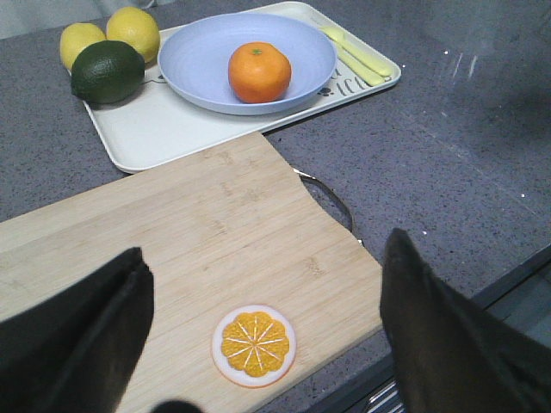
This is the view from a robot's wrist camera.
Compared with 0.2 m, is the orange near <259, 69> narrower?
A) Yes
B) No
A)
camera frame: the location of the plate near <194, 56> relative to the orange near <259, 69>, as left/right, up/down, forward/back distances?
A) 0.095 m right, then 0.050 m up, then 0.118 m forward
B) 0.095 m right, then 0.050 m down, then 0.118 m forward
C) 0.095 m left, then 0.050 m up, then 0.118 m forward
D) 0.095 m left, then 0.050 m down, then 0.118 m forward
C)
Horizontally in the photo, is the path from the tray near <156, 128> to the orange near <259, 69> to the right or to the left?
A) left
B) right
B)
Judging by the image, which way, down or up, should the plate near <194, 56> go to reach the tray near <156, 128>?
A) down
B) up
A)
